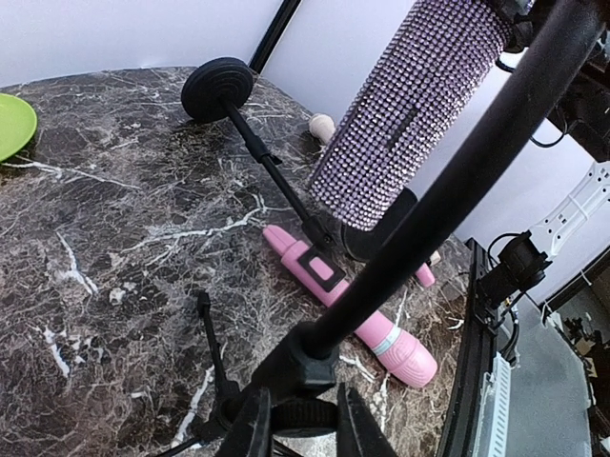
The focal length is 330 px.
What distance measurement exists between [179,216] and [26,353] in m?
0.203

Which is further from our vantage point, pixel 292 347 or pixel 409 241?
pixel 292 347

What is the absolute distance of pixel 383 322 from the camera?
31.0 cm

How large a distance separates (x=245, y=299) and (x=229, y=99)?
0.290 meters

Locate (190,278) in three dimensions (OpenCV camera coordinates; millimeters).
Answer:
(-96, 44, 281)

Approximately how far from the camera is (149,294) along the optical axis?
24.9 cm

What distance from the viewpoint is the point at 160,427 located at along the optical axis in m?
0.183

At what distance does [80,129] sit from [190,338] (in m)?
0.289

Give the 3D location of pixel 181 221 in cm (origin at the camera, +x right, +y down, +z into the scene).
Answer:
(-11.8, -0.9, 32.1)

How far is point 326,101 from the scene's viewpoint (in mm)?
794

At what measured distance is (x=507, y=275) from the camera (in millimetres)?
488

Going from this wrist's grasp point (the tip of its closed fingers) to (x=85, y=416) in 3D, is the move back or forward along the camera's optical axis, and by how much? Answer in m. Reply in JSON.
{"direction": "forward", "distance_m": 0.067}

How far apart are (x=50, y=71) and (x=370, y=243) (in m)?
0.560

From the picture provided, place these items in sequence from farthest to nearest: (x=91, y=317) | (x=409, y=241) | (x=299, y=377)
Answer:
(x=91, y=317), (x=299, y=377), (x=409, y=241)

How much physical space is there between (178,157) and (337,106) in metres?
0.520

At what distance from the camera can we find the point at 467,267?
1.961ft

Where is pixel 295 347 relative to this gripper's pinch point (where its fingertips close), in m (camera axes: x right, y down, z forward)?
(-0.003, -0.019, 0.000)

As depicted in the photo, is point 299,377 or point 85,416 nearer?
point 299,377

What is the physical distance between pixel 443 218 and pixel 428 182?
2.404 feet

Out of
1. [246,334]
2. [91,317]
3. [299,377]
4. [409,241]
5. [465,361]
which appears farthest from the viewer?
[465,361]

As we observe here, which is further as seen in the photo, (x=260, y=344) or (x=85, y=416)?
(x=260, y=344)

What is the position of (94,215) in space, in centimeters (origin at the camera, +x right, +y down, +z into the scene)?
(-19.0, -1.4, 26.8)

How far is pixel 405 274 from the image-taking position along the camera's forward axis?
70mm

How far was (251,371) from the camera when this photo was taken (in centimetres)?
24.9

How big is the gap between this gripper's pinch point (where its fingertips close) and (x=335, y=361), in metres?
0.017

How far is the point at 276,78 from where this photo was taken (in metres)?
0.838

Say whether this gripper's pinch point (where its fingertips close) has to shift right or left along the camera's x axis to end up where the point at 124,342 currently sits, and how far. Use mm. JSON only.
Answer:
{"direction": "left", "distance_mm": 131}
